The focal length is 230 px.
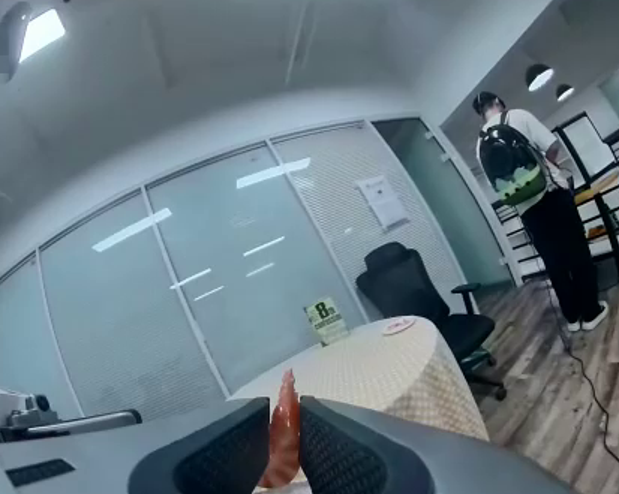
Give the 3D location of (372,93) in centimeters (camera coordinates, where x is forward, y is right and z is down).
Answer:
(253.1, 76.8, -184.2)

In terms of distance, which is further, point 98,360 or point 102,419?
point 98,360

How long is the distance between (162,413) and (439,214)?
10.982 ft

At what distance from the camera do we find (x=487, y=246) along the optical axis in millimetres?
2364

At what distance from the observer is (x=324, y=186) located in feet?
6.228

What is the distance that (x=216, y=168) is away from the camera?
5.687 ft

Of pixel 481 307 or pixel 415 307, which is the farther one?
pixel 481 307

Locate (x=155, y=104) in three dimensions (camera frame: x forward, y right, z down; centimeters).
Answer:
(180.9, -143.8, -147.2)

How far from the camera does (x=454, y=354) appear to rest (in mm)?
1010

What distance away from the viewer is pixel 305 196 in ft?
5.964

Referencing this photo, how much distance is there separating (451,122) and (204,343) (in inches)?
142.15

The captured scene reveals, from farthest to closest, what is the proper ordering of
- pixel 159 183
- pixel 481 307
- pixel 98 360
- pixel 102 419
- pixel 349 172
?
1. pixel 481 307
2. pixel 349 172
3. pixel 159 183
4. pixel 98 360
5. pixel 102 419

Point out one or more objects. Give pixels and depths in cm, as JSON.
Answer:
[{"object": "black office chair", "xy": [411, 282], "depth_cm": 155.4}, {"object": "shrimp", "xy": [279, 440], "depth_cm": 8.3}]

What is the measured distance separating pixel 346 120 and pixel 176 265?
2.063m

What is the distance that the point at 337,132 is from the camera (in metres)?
2.183

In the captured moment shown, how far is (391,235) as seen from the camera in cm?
189.3

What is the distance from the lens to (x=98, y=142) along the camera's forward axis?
1.561 m

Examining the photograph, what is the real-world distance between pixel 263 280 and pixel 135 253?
3.109 ft
